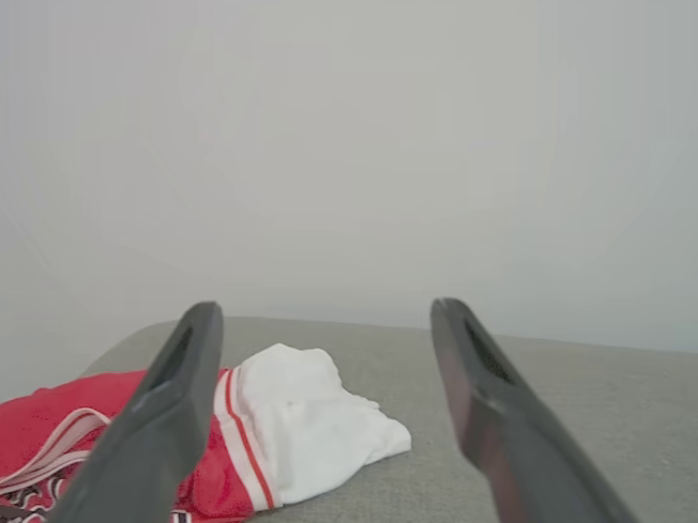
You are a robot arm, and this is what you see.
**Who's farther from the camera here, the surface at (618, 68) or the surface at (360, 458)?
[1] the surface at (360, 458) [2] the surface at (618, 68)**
2

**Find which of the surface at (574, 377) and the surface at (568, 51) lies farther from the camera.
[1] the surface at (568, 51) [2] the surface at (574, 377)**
1

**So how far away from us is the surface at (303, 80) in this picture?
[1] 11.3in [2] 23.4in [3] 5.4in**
2

